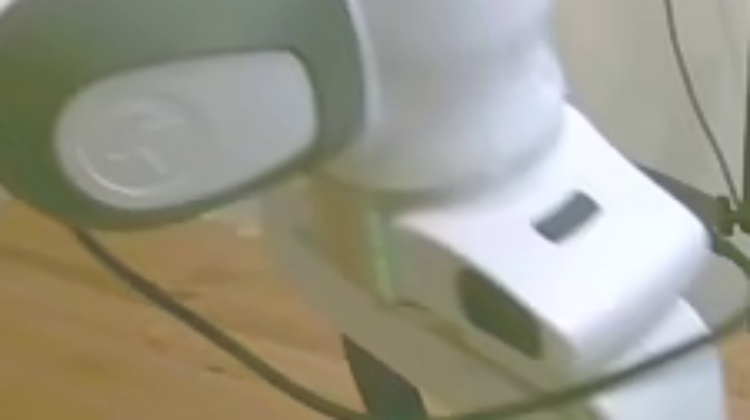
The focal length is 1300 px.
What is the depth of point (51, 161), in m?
0.350
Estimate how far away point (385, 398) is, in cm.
53.1
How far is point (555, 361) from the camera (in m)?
0.375
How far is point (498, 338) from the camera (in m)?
0.402
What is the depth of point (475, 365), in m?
0.444
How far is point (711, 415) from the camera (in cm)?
39.0
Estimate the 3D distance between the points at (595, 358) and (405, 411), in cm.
18.3
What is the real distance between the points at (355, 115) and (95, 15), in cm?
7.6
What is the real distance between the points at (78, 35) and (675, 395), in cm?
20.4
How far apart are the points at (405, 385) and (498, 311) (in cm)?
15.2
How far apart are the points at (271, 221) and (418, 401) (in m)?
0.098
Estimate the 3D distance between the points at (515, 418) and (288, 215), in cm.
11.7
